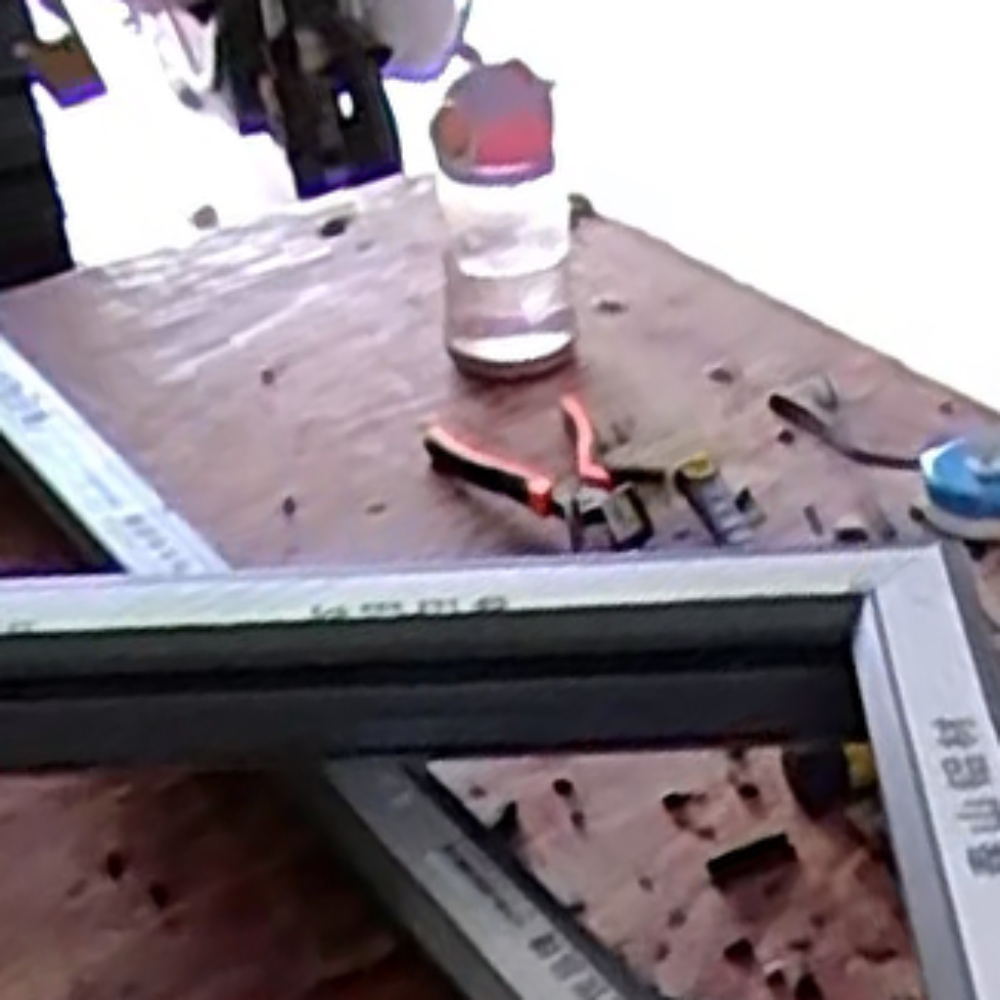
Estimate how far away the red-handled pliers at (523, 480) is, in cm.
98.8
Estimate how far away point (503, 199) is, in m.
1.062
